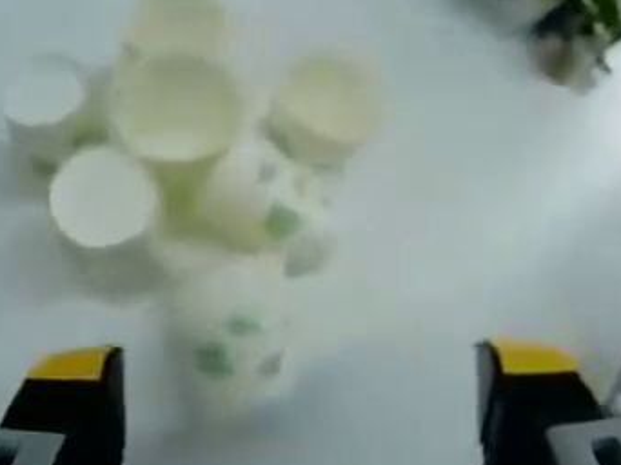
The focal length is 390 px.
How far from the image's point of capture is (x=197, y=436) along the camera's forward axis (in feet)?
0.673

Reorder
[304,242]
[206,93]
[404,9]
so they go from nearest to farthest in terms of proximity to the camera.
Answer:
[206,93] < [304,242] < [404,9]

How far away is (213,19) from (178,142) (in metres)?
0.098

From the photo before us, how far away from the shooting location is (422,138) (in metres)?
0.361

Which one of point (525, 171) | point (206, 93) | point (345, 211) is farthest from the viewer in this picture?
point (525, 171)

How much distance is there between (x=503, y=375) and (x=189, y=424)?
7.33 inches

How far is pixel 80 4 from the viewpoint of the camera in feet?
0.917

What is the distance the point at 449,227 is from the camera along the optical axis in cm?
33.1

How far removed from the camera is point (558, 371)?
0.087 m

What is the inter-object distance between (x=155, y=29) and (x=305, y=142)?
0.384 ft

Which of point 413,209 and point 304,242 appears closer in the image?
point 304,242

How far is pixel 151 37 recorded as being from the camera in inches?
7.65

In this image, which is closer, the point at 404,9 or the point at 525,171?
the point at 525,171

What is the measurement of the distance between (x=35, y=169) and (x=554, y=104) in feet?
2.237

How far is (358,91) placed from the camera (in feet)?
0.787

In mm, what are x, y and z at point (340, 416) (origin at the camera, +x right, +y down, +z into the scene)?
(21, 125, 240)

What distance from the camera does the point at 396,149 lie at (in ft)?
1.125

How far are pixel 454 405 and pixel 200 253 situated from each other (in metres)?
0.225

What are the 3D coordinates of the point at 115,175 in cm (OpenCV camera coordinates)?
(-9.0, -2.5, 16.1)

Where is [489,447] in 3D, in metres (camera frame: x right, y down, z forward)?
(0.045, 0.056, 0.080)

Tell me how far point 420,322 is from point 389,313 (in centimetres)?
2.9

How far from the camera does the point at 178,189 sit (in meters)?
0.195

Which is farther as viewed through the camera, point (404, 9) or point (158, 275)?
point (404, 9)
